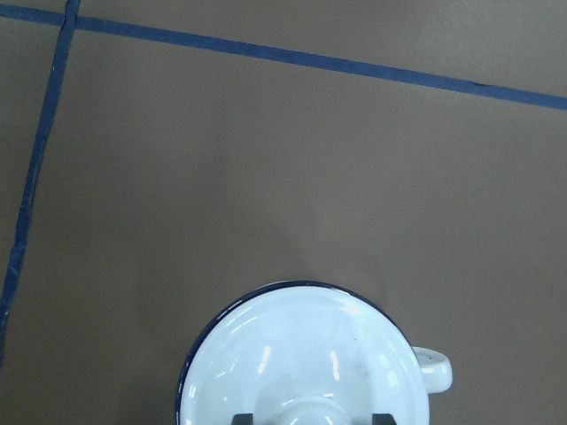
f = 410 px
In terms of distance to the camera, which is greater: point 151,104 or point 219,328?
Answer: point 151,104
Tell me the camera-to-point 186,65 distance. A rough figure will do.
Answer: 0.29 m
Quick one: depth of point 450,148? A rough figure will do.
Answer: 0.30 m
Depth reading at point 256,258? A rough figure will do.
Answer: 0.28 m
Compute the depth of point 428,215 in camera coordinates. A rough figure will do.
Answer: 0.29 m
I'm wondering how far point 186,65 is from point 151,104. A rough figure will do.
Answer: 0.04 m
